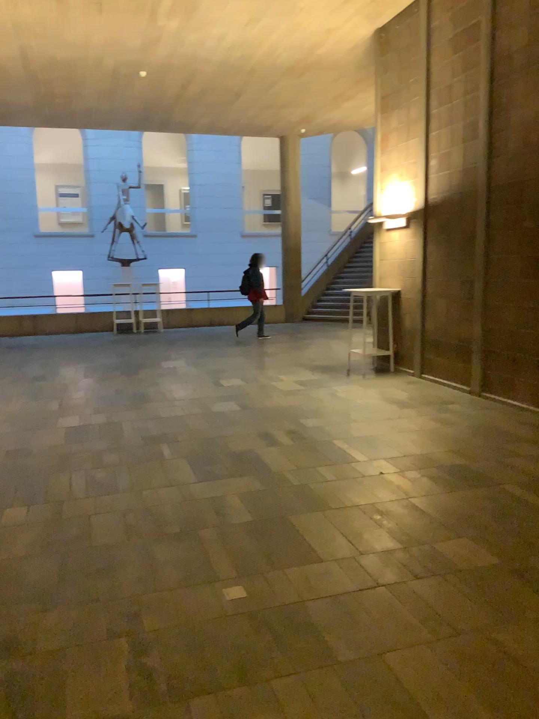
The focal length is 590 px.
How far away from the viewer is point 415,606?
2658 mm

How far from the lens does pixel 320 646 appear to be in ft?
7.87

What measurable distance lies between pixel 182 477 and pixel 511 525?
2.22 metres

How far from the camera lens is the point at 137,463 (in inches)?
182

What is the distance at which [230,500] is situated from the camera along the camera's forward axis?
12.8 feet

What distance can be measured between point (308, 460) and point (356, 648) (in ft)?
7.57

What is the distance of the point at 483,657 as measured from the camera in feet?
7.59

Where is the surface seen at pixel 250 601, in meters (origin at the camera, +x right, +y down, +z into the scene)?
(-0.08, 1.14, 2.73)

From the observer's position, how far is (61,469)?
4.49 metres

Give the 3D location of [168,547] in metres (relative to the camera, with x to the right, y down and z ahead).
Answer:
(-0.55, 1.07, 3.26)

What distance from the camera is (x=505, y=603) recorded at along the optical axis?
265 centimetres

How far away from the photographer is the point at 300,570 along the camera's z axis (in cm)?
300

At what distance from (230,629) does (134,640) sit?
1.30 feet

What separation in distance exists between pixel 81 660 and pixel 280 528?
1.40m

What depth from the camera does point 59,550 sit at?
3254 mm

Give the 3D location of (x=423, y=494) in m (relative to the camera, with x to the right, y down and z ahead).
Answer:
(1.03, 0.94, 3.92)
